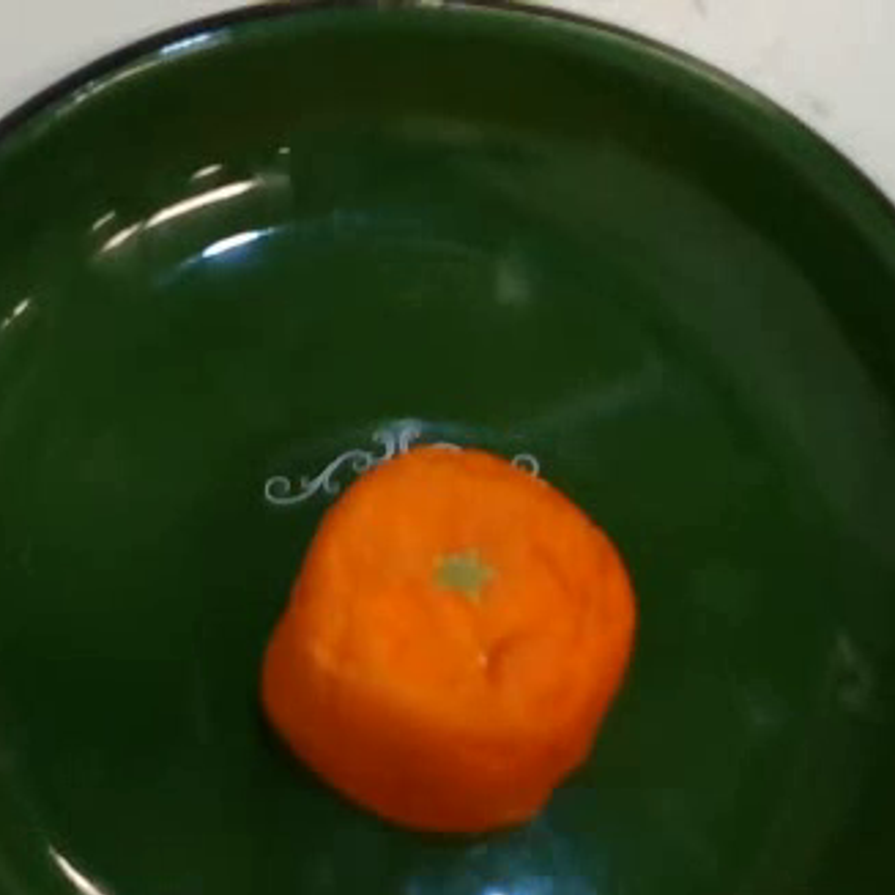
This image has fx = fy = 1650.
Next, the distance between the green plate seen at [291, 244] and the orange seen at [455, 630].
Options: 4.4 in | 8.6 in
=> 4.4 in
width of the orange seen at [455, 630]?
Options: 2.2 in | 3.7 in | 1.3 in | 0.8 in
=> 2.2 in
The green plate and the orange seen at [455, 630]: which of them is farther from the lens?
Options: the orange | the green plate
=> the green plate
